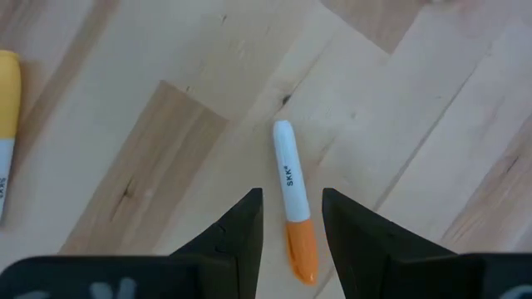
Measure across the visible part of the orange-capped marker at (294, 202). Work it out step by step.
True size ≈ 1.2 cm
Edge pixels: (284, 204), (307, 201)
Apparent size = √((307 − 284)² + (204 − 201)²) = 23 px
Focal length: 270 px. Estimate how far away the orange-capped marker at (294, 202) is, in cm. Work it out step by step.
Distance = focal length × true size / apparent size = 270 × 1.2 / 23 = 14.1 cm
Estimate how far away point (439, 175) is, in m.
0.150
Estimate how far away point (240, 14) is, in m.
0.129
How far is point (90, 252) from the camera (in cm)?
13.8
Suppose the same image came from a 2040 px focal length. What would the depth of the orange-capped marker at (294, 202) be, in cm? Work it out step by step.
Distance = focal length × true size / apparent size = 2040 × 1.2 / 23 = 106.4 cm
